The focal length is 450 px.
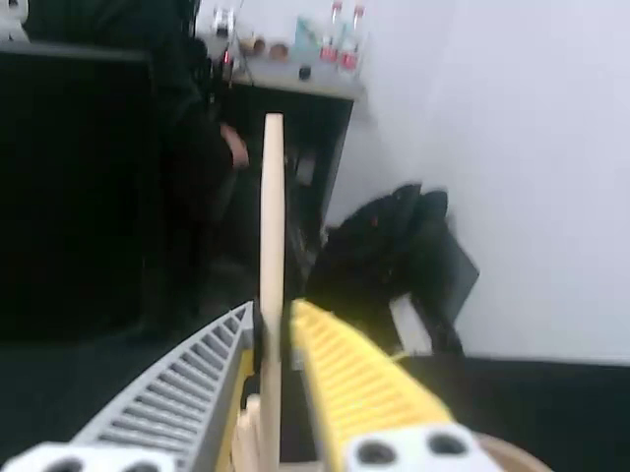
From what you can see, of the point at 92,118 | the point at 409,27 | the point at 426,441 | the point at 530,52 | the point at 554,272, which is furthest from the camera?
the point at 409,27

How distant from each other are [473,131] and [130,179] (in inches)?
36.67

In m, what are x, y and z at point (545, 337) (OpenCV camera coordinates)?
(0.463, 0.206, 0.859)

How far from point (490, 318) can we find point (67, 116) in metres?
0.919

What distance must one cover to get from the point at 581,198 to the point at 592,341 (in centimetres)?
25.9

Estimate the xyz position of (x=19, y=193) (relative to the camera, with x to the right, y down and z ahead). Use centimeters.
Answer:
(-33.7, -4.3, 53.2)

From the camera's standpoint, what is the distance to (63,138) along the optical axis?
52.2cm

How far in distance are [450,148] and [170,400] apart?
1.304 meters

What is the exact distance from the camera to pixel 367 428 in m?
0.080

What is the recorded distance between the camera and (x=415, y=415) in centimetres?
8.2

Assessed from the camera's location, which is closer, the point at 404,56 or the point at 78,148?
the point at 78,148

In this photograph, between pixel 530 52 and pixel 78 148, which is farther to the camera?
pixel 530 52

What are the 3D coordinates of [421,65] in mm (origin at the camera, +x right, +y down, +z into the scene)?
(363, -505, 1378)

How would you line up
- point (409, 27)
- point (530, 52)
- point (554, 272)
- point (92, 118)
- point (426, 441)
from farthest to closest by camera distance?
point (409, 27) → point (530, 52) → point (554, 272) → point (92, 118) → point (426, 441)

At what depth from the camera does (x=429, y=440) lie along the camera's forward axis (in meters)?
0.075

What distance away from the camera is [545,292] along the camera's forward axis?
876 mm

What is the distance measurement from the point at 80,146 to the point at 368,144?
1.066 metres

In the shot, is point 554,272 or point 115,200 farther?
point 554,272

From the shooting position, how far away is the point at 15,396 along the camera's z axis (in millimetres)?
361

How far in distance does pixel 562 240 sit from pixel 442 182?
1.557 feet

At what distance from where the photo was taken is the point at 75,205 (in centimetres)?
56.3

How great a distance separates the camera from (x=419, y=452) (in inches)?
2.82

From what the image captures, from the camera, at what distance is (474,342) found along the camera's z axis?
1055mm
